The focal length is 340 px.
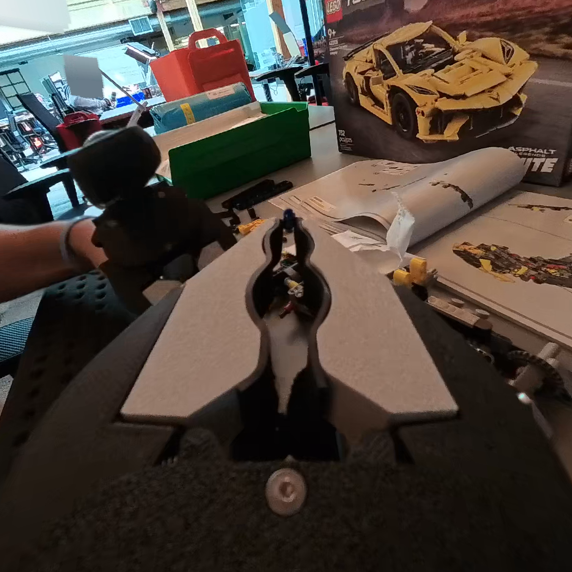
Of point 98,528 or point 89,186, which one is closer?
point 98,528

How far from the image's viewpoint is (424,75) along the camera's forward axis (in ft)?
1.404

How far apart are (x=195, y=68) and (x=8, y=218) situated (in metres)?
0.860

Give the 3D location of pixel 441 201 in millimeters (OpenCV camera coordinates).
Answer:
(155, -86, 330)

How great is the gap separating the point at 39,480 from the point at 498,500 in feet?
0.235

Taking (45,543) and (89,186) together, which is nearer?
(45,543)

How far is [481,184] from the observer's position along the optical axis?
1.125ft

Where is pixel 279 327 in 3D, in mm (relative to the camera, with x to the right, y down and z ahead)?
(-6, 34, 296)

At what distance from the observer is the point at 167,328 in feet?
0.276

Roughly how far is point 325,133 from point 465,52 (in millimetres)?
461

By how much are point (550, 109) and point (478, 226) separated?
14.8cm

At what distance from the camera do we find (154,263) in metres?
0.246

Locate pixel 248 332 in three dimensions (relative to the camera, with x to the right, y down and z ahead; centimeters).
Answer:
(-0.9, 1.1, 8.2)

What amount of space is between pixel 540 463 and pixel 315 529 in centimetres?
3.9

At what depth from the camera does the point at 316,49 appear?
3.106 meters

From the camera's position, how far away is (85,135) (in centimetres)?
275.6

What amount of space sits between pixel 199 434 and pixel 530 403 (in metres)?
0.183

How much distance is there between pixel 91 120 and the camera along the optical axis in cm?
271.1

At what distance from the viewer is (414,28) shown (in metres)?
0.407

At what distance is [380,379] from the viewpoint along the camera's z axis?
0.235 ft
